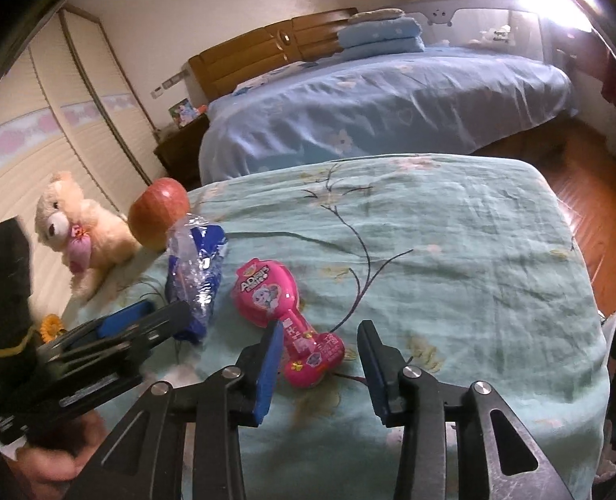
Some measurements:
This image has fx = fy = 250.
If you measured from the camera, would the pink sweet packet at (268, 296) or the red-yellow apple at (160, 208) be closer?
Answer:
pink sweet packet
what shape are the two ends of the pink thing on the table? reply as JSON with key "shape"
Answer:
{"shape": "round"}
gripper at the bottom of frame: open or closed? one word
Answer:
Open
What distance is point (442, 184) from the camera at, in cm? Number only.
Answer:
18.5
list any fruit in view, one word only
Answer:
Apple
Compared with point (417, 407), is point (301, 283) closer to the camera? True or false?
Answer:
false
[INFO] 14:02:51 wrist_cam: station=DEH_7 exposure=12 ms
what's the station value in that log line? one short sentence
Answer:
The station is DEH_7.
